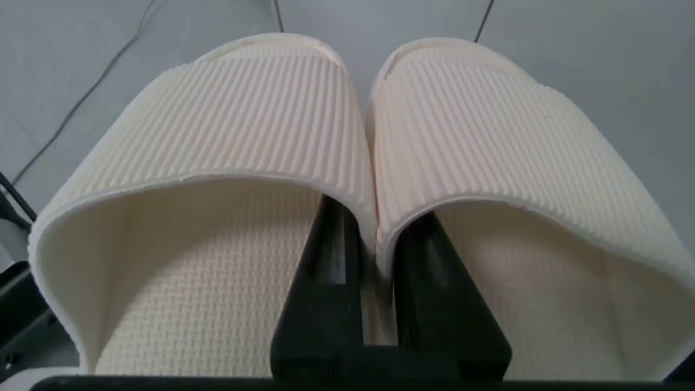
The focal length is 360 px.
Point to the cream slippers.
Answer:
[250,129]

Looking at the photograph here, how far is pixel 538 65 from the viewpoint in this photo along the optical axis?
1.309 feet
